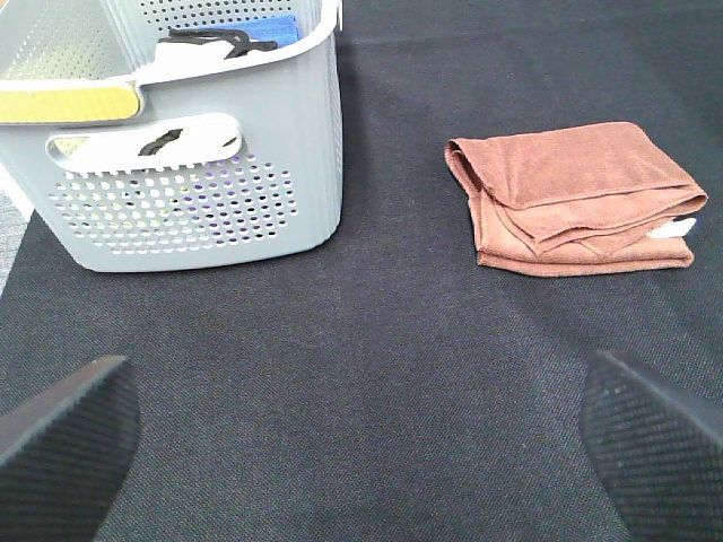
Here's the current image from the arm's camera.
What depth would a depth sensor at the camera report for point (362,383) in mm? Digits only.

358

From where the camera is, is point (589,349) the more distant one compared to point (473,221)?

no

Estimate the distance from the camera to point (609,28). I need it in mm. Digits only.

603

What's the camera's distance to point (129,129) in mm? Digits only.

316

Quick one: depth of point (638,186) in mm? Digits only.

403

Give the depth of point (313,483) relative to the camera. I need it in mm. Digits only.

321

Find the real distance, not the image one, between point (589,349) and point (638,186). I need it in mm. Digits only.

131

